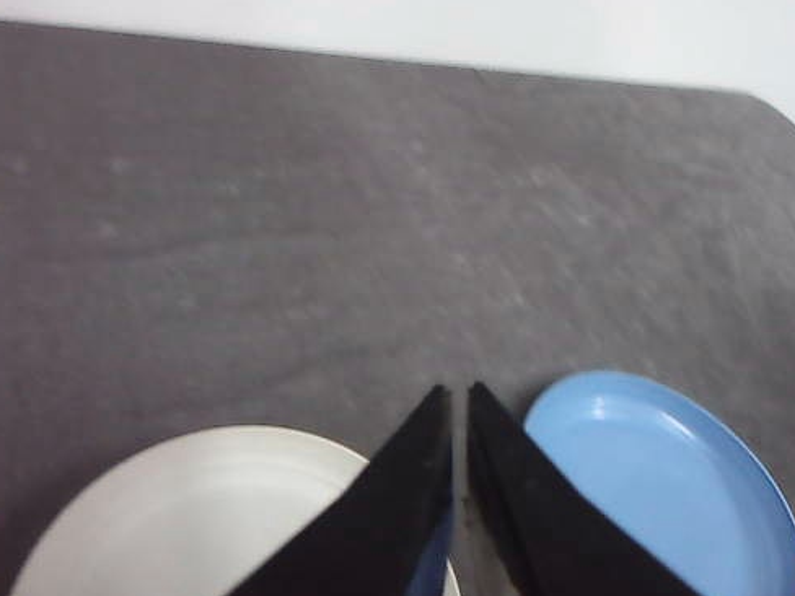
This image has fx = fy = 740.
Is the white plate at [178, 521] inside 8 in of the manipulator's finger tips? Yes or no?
No

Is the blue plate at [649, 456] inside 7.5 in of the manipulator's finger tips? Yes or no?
No

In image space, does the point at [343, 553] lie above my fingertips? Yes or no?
No

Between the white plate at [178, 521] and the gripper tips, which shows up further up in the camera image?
The gripper tips

